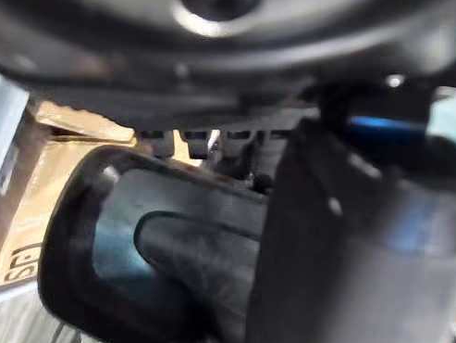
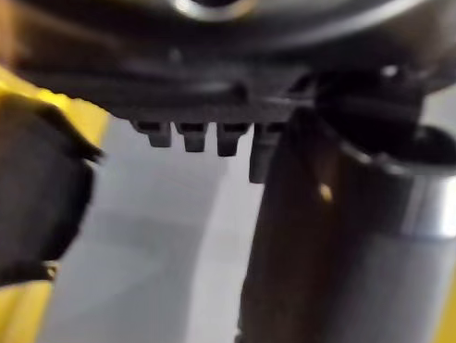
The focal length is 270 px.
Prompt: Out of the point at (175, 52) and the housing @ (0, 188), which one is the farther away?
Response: The housing @ (0, 188)

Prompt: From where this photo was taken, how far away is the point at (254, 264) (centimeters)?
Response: ~6.5 centimeters

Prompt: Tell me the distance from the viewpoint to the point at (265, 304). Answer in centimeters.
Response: ~6.1 centimeters

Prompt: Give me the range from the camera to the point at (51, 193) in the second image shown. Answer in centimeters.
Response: ~9.6 centimeters

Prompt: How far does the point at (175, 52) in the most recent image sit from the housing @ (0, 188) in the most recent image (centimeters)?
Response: ~6.6 centimeters

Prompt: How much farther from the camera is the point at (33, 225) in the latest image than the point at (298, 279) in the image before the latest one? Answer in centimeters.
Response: 3.9 centimeters

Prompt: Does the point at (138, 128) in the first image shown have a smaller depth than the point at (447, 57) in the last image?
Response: No

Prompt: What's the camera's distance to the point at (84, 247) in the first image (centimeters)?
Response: ~15.1 centimeters

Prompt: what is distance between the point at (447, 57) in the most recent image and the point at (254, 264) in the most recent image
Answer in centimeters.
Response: ~5.6 centimeters

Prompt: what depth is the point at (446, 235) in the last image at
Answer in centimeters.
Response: ~4.3 centimeters

